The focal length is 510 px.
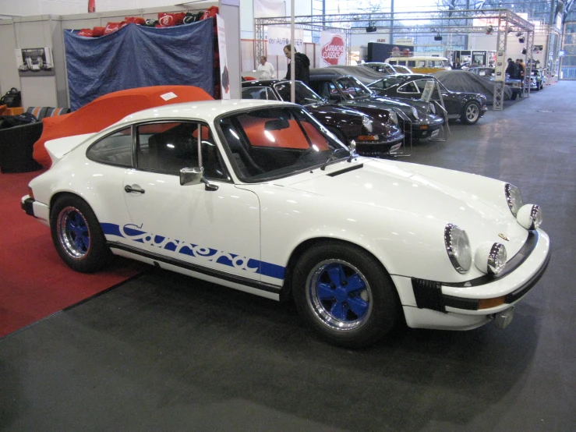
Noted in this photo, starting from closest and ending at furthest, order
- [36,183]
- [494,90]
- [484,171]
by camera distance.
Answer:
[36,183] → [484,171] → [494,90]

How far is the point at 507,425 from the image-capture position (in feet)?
7.75

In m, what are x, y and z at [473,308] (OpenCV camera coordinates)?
(0.92, 0.46, 2.55)

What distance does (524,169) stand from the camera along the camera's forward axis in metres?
8.19

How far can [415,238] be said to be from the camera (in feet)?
8.70

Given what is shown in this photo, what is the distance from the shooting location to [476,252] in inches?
106

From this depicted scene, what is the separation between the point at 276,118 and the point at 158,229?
1.19 metres

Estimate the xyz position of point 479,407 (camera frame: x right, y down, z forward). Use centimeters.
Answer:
(93, 93, 249)

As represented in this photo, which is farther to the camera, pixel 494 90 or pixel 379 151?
pixel 494 90

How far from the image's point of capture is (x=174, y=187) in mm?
3441

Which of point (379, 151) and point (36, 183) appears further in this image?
point (379, 151)

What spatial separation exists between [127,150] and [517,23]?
63.2 ft

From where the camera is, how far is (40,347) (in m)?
3.10

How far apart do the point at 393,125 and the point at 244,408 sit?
284 inches

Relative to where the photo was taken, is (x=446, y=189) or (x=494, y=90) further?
(x=494, y=90)

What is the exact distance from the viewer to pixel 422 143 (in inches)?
445

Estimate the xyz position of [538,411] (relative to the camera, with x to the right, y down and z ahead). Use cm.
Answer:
(120, 93, 245)

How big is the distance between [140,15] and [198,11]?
157 cm

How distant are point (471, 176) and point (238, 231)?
1.87 metres

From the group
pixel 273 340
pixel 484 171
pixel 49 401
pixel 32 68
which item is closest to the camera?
pixel 49 401

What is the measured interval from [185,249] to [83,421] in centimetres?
130

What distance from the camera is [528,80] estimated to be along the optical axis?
25.9m

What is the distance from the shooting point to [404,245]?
266 cm
